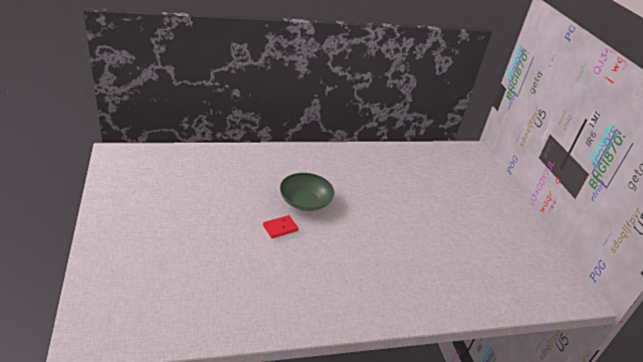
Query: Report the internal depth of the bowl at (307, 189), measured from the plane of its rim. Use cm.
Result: roughly 3.3 cm
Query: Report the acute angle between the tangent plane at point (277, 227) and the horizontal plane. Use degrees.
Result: roughly 3°
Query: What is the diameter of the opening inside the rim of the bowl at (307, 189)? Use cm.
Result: roughly 12.7 cm
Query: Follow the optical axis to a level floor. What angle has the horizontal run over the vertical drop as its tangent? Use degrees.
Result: roughly 53°
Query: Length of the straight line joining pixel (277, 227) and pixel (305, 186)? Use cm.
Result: roughly 17.1 cm
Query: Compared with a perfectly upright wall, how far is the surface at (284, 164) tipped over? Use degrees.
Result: roughly 90°
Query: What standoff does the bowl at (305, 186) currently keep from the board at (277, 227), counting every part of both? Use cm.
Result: roughly 2.1 cm
